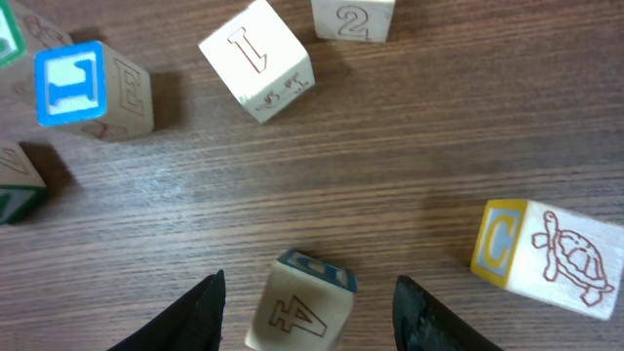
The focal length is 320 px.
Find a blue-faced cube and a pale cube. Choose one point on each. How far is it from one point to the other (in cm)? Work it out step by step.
Blue-faced cube: at (93, 90), depth ≈ 12.1 cm
Pale cube: at (255, 59), depth ≈ 11.5 cm
Offset in the image plane ≈ 6.5 cm
Depth offset = 12.1 − 11.5 = 0.6 cm
Distance = √(offset in the image plane² + depth offset²) = √(6.5² + 0.6²) = 6.5 cm
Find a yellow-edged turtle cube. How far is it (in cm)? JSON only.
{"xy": [546, 255], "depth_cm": 9.6}
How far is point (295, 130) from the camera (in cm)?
14.1
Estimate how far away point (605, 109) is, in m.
0.13
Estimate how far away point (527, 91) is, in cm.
13.1
